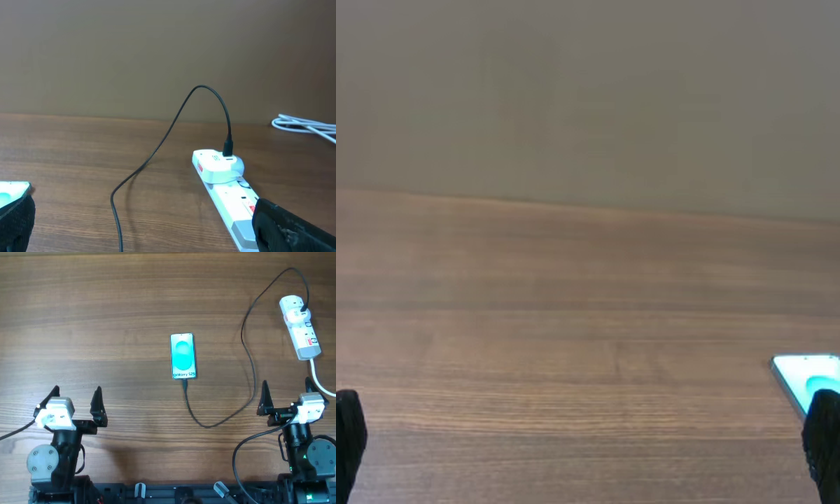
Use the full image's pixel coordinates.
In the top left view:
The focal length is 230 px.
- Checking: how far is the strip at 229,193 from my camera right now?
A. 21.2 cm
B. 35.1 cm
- B
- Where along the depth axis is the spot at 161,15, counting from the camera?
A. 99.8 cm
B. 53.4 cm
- B
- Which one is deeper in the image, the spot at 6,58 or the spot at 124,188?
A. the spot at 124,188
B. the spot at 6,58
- B
